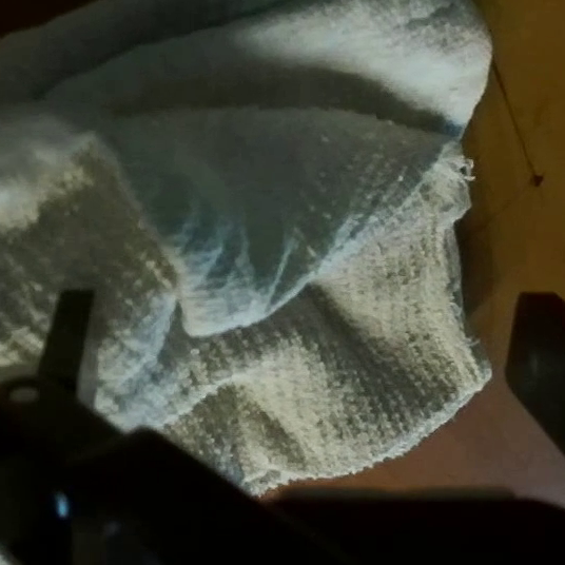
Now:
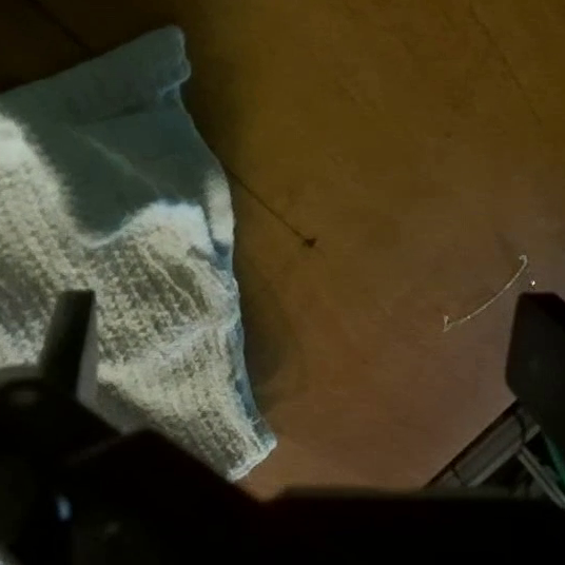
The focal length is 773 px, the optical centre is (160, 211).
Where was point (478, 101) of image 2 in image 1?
out of view
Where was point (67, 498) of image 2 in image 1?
on the gripper
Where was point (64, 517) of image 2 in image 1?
on the gripper
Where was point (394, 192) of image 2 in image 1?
out of view
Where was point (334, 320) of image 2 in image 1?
[530, 288]
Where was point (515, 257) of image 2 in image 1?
out of view
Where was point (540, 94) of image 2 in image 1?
out of view
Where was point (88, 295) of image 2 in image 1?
on the gripper
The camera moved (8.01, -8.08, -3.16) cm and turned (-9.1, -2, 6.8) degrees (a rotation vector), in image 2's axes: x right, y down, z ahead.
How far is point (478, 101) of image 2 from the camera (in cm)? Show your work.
In image 1: out of view, so can't triangulate
Depth by eye: about 28.8 cm
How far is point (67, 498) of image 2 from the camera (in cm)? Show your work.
In image 1: it moves with the camera, so can't triangulate
Depth by eye: about 9.6 cm
